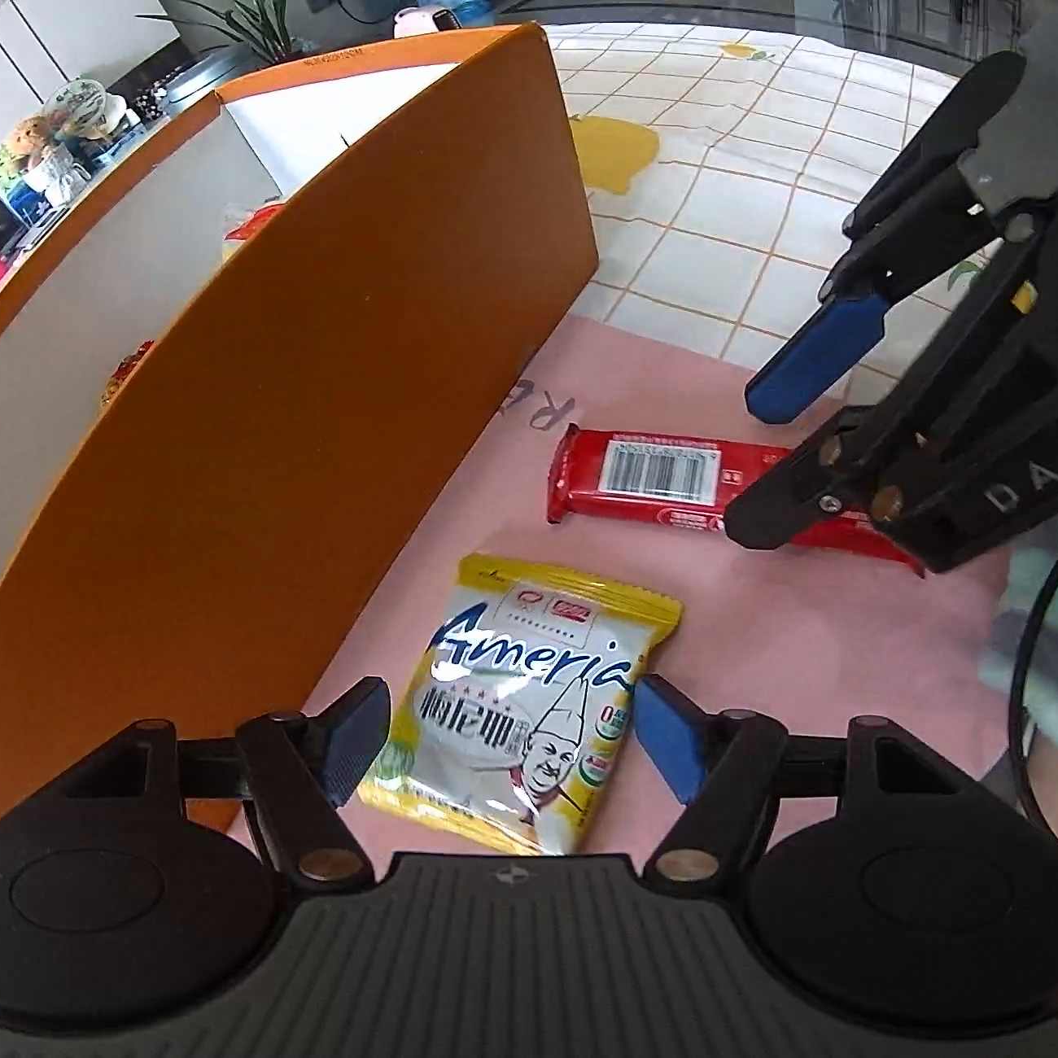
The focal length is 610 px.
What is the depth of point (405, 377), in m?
0.17
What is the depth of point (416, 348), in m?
0.17
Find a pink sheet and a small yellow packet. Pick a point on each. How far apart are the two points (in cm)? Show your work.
Pink sheet: at (804, 637), depth: about 14.9 cm
Small yellow packet: at (510, 714), depth: about 14.8 cm
Difference in the image plane: about 8.1 cm
Depth difference = 14.9 - 14.8 = 0.1 cm
Straight-line distance = sqrt(difference in the image plane^2 + depth difference^2) = sqrt(8.1^2 + 0.1^2) = 8.1 cm
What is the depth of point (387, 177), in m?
0.13
